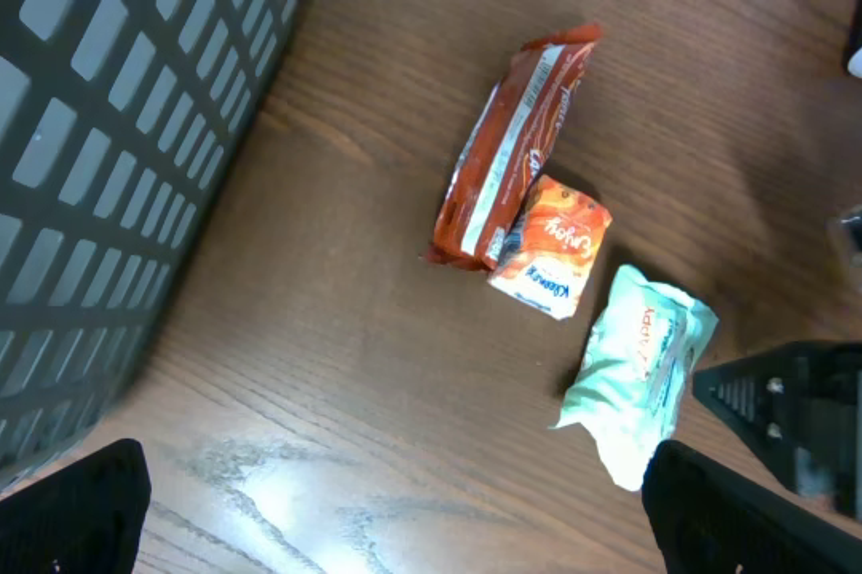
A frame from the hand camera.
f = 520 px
The physical length of the orange-red wrapper seen at (511,141) comes to roughly 160 millimetres.
The estimate for the length of the orange packet seen at (554,239) is 73 millimetres.
For the orange-red wrapper seen at (511,141), the width is 48 millimetres.
The real width of the orange packet seen at (554,239) is roughly 50 millimetres.
